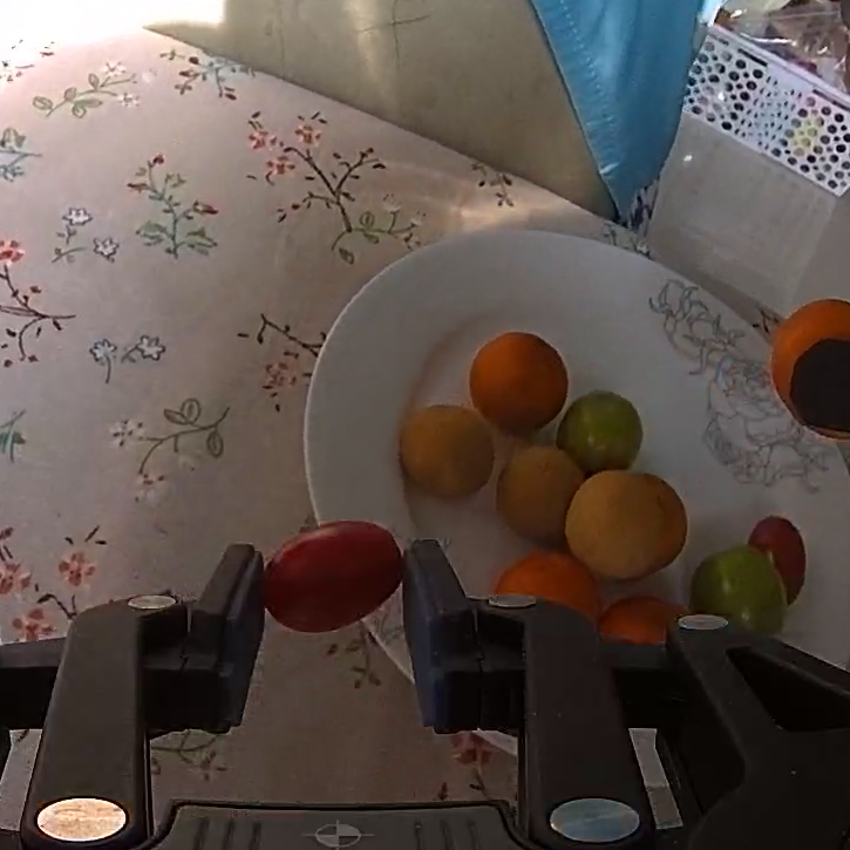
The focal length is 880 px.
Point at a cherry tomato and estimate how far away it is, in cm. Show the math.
Location: (328, 572)
Opposite edges: (314, 529), (350, 624)
Size in pixels = √((350 - 314)² + (624 - 529)²) = 102 px
Actual size ≈ 1.7 cm
Distance = focal length × actual size / size in pixels = 880 × 1.7 / 102 = 14.7 cm
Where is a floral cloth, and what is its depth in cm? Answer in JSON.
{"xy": [2, 361], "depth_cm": 26.3}
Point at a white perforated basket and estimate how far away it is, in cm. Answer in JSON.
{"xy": [746, 92], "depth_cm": 110.4}
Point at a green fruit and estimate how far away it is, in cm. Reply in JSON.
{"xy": [603, 430], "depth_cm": 25.8}
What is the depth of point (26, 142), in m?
0.324
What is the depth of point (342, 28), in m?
0.352
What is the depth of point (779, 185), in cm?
115.3
